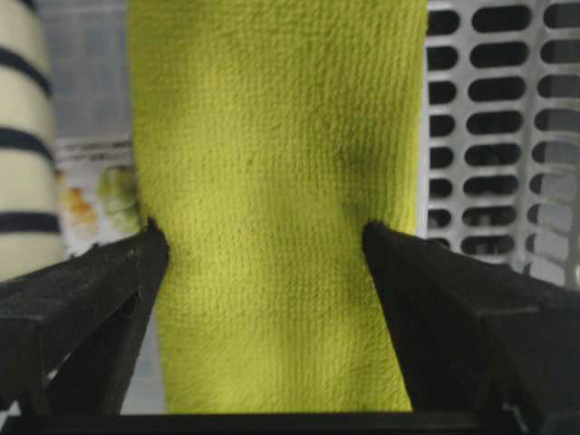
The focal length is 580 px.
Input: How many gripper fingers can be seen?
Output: Two
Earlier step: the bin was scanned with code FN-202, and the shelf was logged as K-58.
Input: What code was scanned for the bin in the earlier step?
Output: The code scanned for the bin was FN-202.
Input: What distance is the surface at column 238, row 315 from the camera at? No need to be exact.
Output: 15cm
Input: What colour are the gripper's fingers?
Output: Black
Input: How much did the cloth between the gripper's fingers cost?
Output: The photo doesn't show what the cloth cost, so I can't tell.
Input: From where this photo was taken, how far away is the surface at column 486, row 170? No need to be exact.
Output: 25cm
